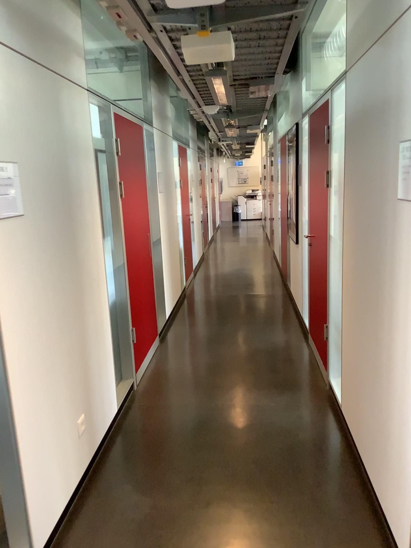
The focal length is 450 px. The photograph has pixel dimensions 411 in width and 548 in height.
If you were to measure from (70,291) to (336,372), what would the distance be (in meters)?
1.82

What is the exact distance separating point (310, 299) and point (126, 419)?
2046 millimetres

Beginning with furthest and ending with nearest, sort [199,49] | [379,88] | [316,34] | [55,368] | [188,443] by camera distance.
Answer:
[316,34]
[188,443]
[199,49]
[55,368]
[379,88]

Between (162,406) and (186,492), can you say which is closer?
(186,492)

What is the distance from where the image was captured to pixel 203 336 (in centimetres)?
473

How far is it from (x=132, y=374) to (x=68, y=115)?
2.06 metres

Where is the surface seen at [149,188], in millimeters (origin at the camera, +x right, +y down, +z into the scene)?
(-530, -771, 4406)

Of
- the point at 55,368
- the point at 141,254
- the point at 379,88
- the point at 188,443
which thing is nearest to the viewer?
the point at 379,88

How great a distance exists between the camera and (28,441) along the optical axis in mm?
1864

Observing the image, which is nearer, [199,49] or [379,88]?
[379,88]

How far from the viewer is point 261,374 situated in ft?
12.3

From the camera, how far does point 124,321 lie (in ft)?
11.2

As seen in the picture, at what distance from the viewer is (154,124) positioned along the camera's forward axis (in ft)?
15.3

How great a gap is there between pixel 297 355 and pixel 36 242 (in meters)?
2.81

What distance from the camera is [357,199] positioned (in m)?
2.27

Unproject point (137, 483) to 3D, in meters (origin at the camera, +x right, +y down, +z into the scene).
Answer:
(-0.36, 1.16, 2.45)

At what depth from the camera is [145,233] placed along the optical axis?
4211mm

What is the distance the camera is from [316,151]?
3.68m

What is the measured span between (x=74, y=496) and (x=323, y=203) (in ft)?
9.02

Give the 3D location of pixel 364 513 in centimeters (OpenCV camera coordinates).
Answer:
(76, 117, 216)

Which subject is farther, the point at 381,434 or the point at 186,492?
the point at 186,492

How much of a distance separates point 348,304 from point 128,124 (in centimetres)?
231

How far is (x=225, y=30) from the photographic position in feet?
6.98
